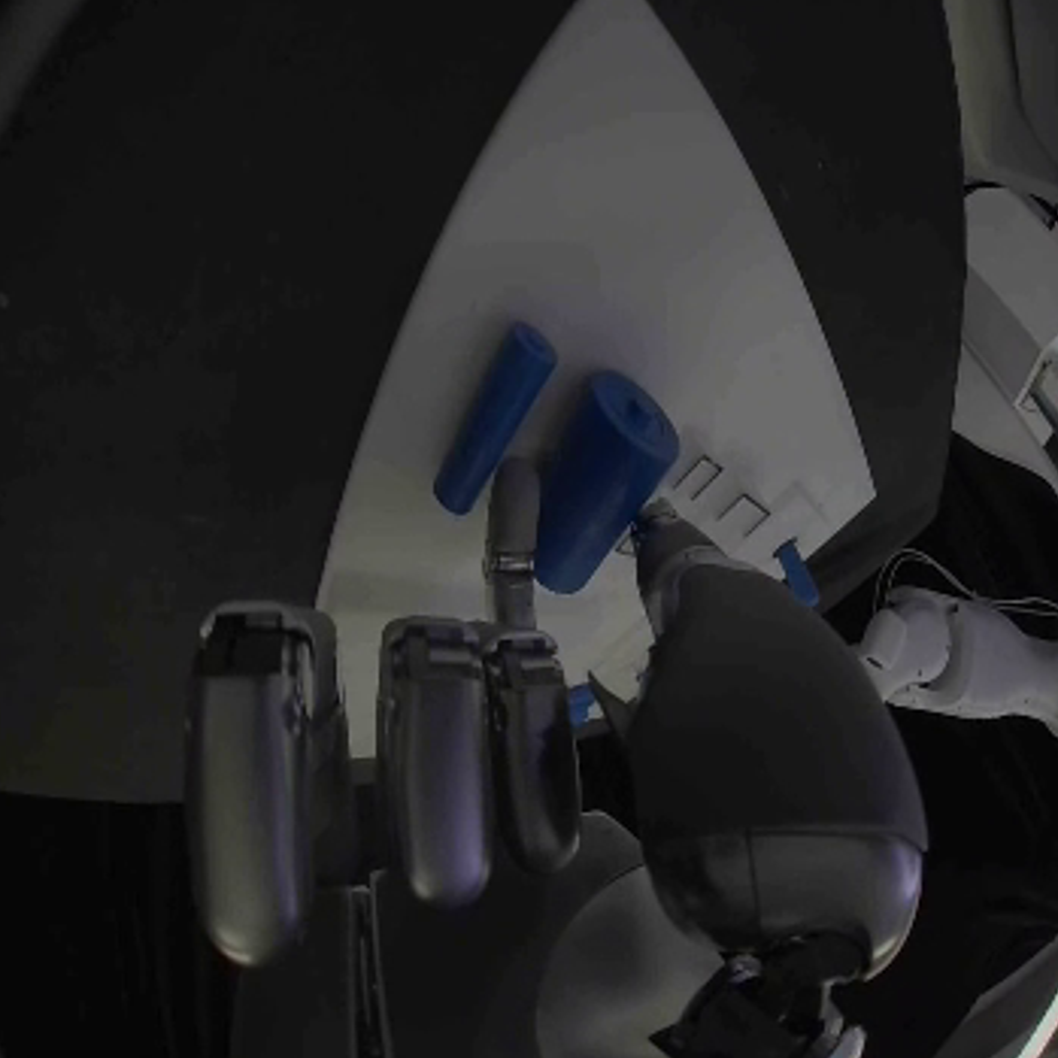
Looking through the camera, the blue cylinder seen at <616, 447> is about 11.1 cm away.
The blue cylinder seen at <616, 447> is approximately 2.9 cm in width.
